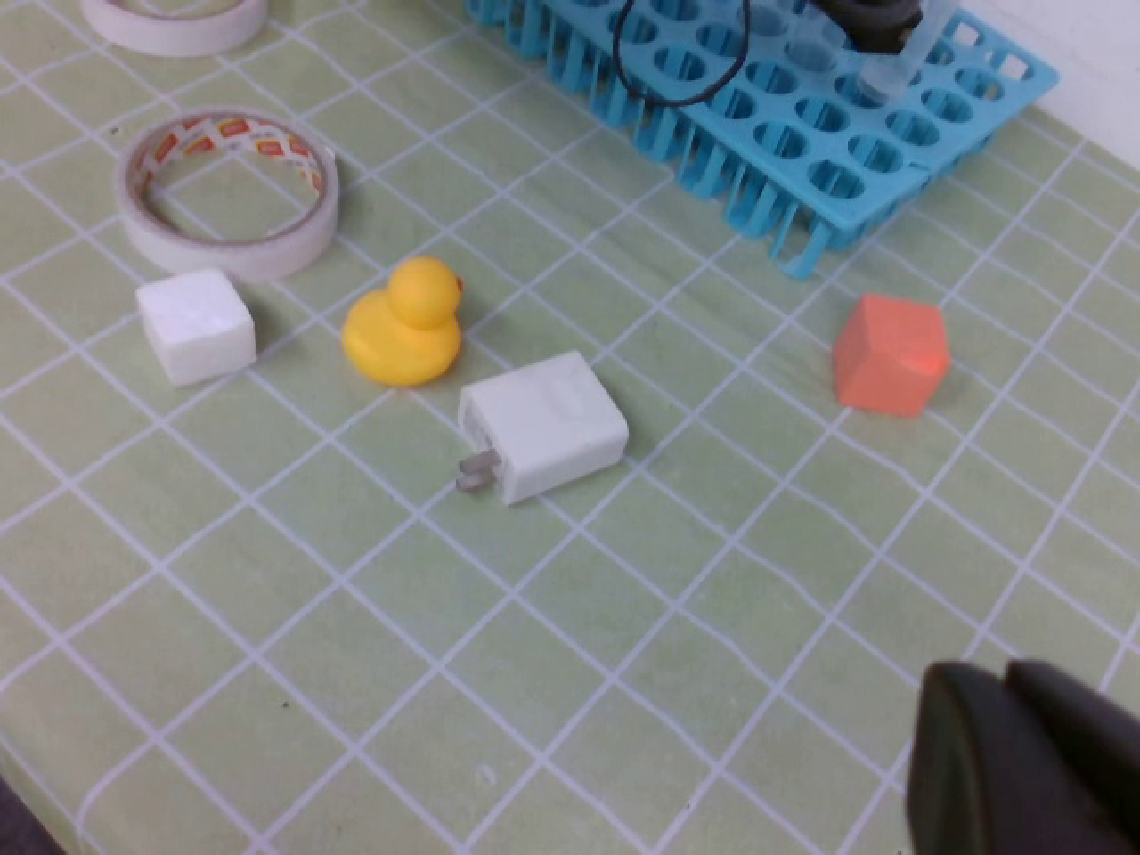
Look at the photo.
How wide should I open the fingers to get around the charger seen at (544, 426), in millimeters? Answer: 58 millimeters.
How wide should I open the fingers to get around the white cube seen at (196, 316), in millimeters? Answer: 37 millimeters.
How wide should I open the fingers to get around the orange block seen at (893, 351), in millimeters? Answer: 50 millimeters.
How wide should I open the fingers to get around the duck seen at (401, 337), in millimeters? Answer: 46 millimeters.
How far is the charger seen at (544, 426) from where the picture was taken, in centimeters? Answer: 41.6 centimeters.
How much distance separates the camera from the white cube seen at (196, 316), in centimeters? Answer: 41.6 centimeters.
